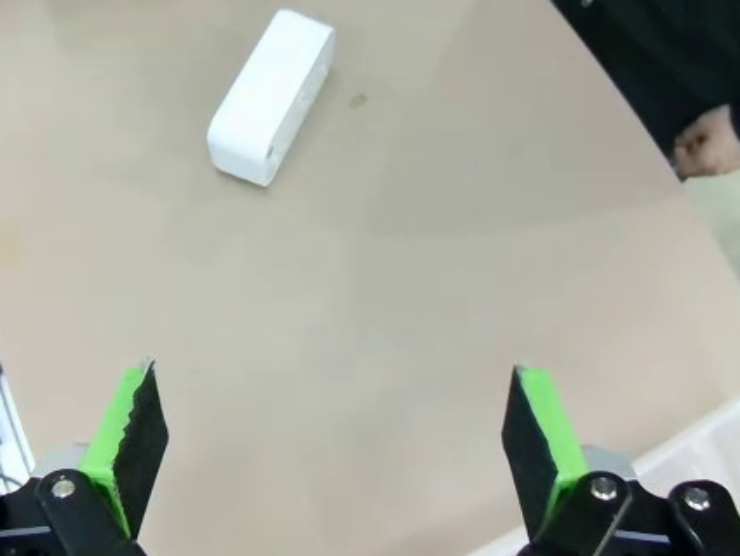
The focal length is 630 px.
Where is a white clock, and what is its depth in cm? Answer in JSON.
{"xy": [270, 96], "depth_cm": 46.1}
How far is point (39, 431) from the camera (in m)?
0.429
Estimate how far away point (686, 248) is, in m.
0.489
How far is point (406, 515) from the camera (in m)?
0.409
